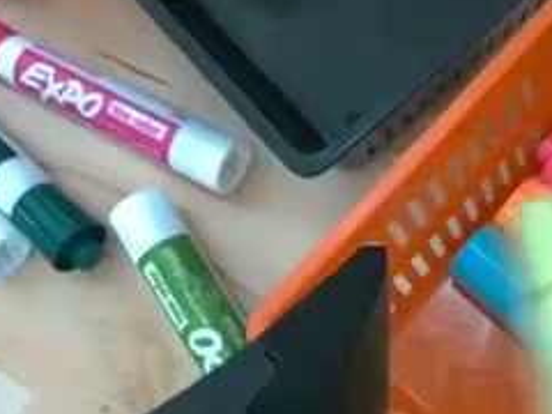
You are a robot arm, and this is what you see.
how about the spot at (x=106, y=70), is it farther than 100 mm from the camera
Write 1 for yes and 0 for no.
1

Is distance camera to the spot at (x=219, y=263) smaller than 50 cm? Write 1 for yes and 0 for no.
1

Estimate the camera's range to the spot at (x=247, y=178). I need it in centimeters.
Roughly 24.3 cm

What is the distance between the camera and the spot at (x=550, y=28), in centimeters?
Roughly 16.9 cm

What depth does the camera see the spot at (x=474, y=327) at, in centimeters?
Roughly 20.7 cm

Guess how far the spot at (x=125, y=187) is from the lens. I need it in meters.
Roughly 0.253 m

